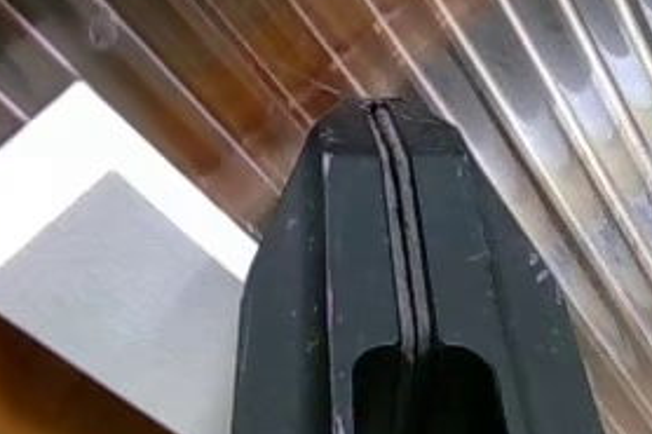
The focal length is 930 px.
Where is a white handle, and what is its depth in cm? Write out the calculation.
Location: (92, 249)
Opposite edges: (54, 350), (200, 192)
Span in pixels = √((200 - 54)² + (350 - 192)²) = 215 px
Physical span ≈ 2.1 cm
Distance = focal length · physical span / span in pixels = 930 · 2.1 / 215 = 9.1 cm
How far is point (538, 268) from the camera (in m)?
0.078
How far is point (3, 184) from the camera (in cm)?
9.5
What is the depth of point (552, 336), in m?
0.072
